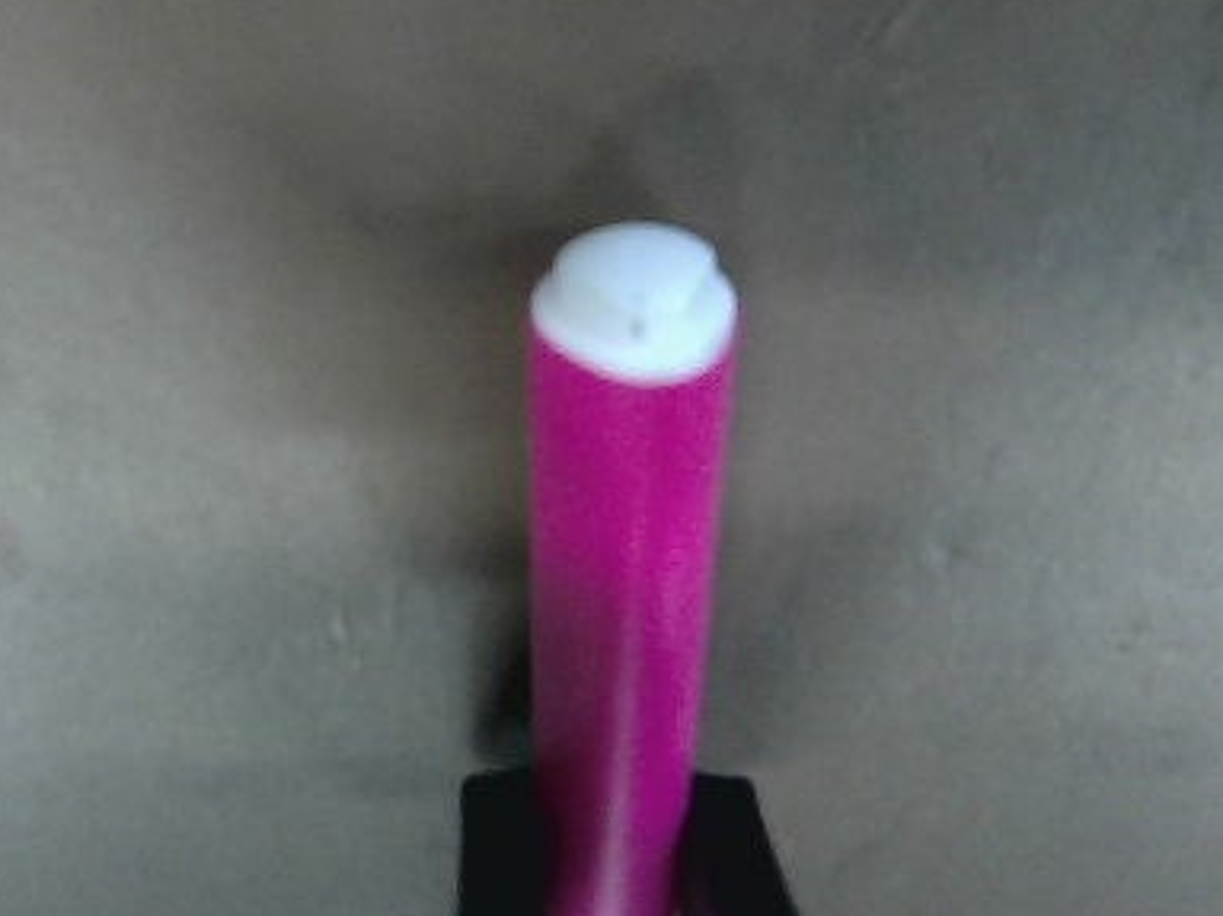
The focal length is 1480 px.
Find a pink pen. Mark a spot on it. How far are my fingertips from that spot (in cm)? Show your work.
Where the fingertips would meet: at (609, 884), depth ≈ 16.0 cm
Pink pen: at (630, 355), depth ≈ 10.7 cm
Ahead = object depth - fingertip depth = 10.7 - 16.0 = -5.3 cm
Right of the fingertips ≈ -0.2 cm
Down from the fingertips ≈ -5.8 cm
Straight-line distance = sqrt(ahead^2 + right^2 + down^2) = sqrt((-5.3)^2 + (-0.2)^2 + (-5.8)^2) = 7.9 cm
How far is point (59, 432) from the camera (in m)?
0.12
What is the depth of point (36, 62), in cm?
10.3
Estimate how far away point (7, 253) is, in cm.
11.2
